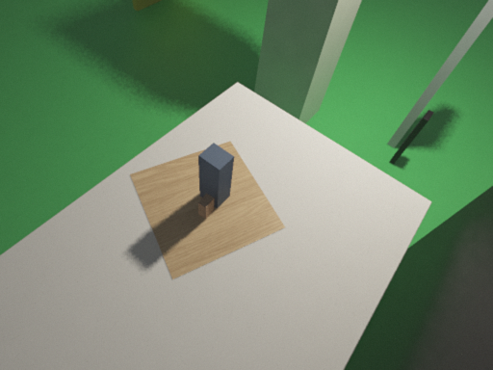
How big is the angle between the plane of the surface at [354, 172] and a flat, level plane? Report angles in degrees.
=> roughly 0 deg
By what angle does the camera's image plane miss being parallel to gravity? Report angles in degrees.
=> roughly 56 deg
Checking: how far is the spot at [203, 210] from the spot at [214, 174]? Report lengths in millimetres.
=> roughly 108 mm
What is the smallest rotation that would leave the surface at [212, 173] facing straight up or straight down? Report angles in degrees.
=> roughly 90 deg
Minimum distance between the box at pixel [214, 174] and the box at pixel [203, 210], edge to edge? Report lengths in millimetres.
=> roughly 7 mm
